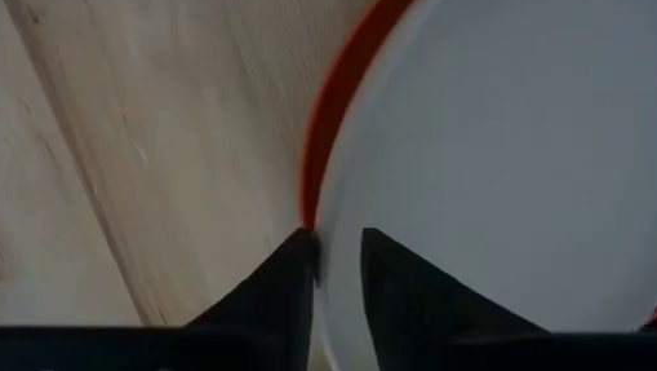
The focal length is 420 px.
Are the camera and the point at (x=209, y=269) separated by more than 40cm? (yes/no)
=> no
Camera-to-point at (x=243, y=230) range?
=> approx. 24.1cm
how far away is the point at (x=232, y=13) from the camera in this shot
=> approx. 19.8cm
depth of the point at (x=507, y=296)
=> approx. 17.8cm
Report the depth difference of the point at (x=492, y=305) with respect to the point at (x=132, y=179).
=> approx. -15.0cm
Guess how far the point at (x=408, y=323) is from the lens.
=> approx. 7.3cm
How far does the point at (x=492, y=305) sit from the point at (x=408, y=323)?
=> approx. 1.4cm
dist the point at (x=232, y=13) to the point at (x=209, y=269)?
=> approx. 14.3cm
